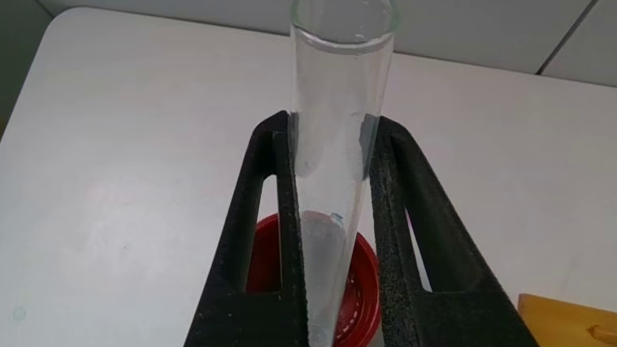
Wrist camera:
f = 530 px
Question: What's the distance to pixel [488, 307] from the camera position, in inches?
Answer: Looks like 3.1 in.

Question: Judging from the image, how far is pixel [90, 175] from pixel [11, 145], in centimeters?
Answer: It's about 7.3 cm.

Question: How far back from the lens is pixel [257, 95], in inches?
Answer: The camera is 15.6 in from pixel [257, 95].

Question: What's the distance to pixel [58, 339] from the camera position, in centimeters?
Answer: About 35.6 cm.

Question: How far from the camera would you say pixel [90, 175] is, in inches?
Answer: About 15.2 in.

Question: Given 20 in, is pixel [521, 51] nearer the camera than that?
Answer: Yes

